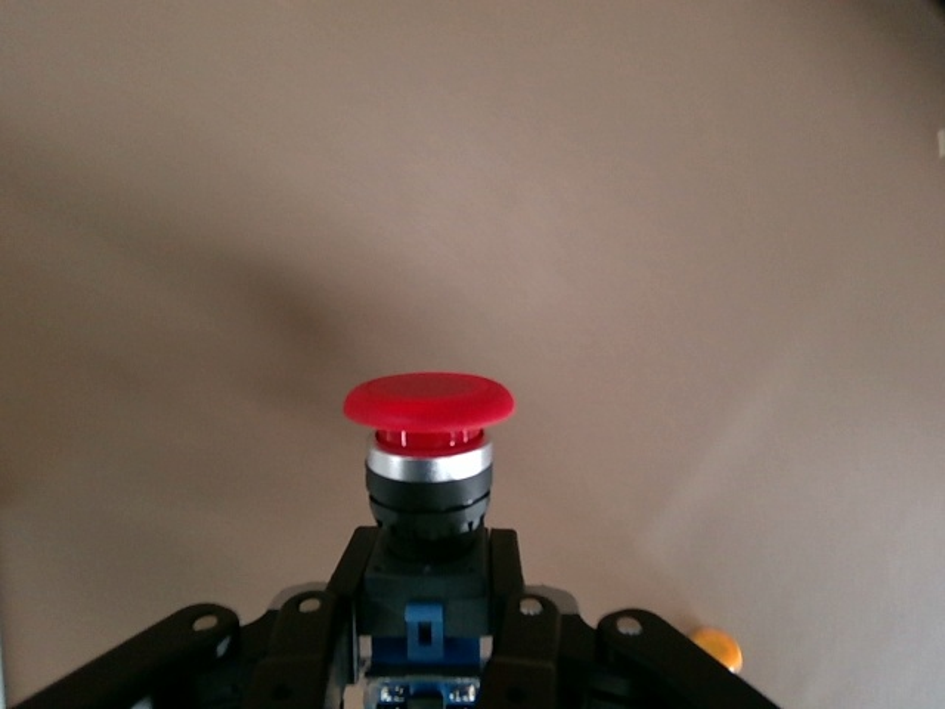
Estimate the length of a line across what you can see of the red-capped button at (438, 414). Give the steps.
Actual size ≈ 3.9 cm
Edge pixels: (346, 414), (510, 414)
Size in pixels = 510 − 346 = 164 px
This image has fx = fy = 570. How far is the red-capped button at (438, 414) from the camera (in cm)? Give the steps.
Depth = focal length × actual size ÷ size in pixels = 570 × 3.9 ÷ 164 = 13.6 cm
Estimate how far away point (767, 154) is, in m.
0.376
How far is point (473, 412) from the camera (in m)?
0.130
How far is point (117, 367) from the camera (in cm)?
34.8
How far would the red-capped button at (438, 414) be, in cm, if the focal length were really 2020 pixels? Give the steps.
Depth = focal length × actual size ÷ size in pixels = 2020 × 3.9 ÷ 164 = 48.0 cm
